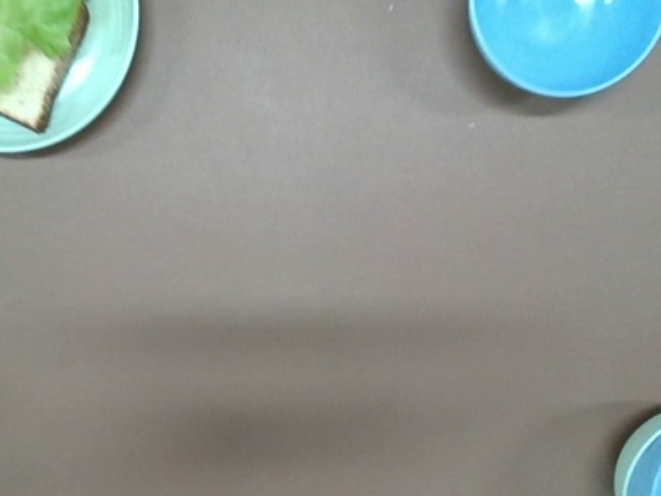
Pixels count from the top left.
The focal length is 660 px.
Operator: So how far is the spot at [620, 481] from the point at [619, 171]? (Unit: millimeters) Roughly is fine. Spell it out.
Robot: Two hundred forty-three millimetres.
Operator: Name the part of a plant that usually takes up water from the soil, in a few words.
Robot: The roots
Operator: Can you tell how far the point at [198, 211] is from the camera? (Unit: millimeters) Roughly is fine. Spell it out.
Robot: Five hundred fifteen millimetres.
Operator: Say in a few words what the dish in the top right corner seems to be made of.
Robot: Glazed ceramic
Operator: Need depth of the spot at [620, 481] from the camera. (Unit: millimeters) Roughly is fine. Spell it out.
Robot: Five hundred twenty-three millimetres.
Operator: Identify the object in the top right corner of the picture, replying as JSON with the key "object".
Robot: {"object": "blue bowl"}
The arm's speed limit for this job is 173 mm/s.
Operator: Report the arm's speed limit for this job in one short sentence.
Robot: The arm's speed limit is 173 mm/s.
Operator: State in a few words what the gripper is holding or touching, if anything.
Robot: Nothing visible
